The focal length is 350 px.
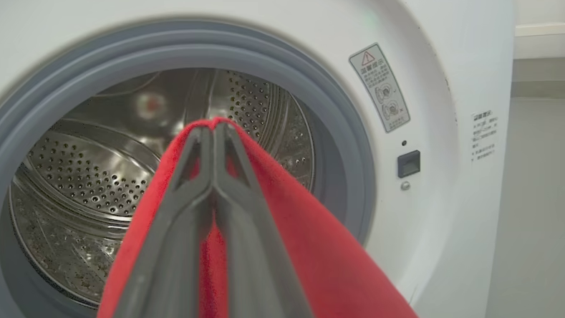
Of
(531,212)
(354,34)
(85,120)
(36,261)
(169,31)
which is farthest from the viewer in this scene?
(531,212)

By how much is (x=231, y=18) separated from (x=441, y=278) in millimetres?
344

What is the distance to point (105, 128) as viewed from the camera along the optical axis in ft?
1.92

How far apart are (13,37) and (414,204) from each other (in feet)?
1.20

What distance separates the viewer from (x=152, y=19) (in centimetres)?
21.0

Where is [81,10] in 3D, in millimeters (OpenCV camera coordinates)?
(-122, -90, 190)

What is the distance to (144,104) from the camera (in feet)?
1.97

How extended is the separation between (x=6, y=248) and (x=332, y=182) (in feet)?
0.94

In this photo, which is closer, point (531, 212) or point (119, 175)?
point (119, 175)

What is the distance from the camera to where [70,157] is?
59.6 centimetres

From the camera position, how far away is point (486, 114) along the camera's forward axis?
1.109 feet

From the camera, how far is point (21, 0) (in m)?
0.17

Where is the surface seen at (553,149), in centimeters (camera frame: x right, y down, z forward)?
(80.6, -3.4, 118.6)

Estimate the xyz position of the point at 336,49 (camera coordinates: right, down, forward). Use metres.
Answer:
(0.041, -0.083, 0.272)

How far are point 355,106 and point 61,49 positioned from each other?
0.23 metres

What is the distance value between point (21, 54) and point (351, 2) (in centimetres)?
22.8

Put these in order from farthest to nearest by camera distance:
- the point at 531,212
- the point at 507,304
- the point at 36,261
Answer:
1. the point at 531,212
2. the point at 507,304
3. the point at 36,261

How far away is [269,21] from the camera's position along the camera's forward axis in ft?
0.79

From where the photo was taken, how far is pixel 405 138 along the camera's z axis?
13.33 inches

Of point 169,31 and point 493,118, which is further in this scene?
point 493,118

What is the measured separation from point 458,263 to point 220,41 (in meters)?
0.34

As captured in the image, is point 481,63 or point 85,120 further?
point 85,120

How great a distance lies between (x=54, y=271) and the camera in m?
0.36
